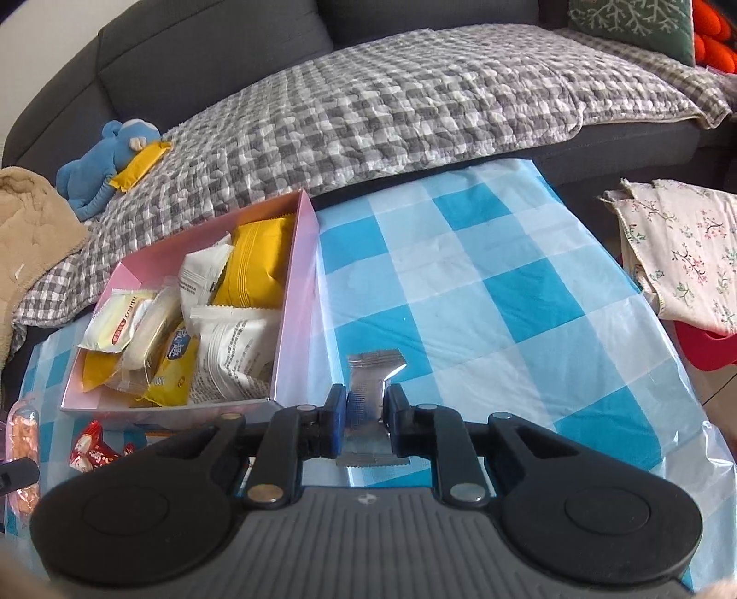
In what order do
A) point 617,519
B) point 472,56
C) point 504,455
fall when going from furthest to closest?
point 472,56 → point 504,455 → point 617,519

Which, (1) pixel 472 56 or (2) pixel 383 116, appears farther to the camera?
(1) pixel 472 56

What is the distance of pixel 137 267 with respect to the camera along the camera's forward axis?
0.350m

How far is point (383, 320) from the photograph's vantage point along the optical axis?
0.244 metres

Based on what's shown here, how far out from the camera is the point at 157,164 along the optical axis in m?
0.507

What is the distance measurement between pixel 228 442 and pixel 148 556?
0.133 ft

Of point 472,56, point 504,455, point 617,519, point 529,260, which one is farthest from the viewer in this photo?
point 472,56

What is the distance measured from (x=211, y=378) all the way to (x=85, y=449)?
15.8cm

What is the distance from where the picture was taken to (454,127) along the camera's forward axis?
1.059 ft

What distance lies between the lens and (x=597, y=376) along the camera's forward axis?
6.94 inches

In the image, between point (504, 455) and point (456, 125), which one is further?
point (456, 125)

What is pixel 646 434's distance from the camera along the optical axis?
14.1cm

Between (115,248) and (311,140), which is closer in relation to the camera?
(311,140)

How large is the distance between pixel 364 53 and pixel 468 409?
67.3cm

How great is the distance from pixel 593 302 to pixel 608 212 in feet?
0.750

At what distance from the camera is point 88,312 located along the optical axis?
390 millimetres

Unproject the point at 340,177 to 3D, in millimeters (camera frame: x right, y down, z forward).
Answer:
(-26, -138, 327)

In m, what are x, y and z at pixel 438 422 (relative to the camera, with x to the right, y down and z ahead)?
(0.020, 0.029, 0.088)

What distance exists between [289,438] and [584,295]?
0.735 feet

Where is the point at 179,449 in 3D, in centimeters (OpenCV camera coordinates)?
(-4.6, 3.3, 7.1)

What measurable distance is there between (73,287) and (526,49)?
2.761ft

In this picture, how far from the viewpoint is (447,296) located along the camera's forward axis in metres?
0.243

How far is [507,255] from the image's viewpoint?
249 millimetres
